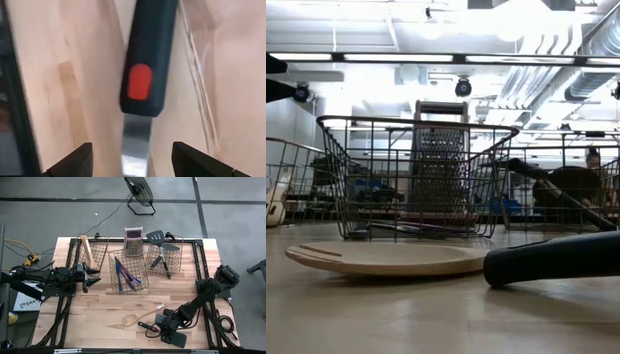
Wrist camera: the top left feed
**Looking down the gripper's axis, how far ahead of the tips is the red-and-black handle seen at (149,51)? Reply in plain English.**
Projected onto the approach axis, the distance from the fingertips to the red-and-black handle seen at (149,51) comes to 2.7 cm.

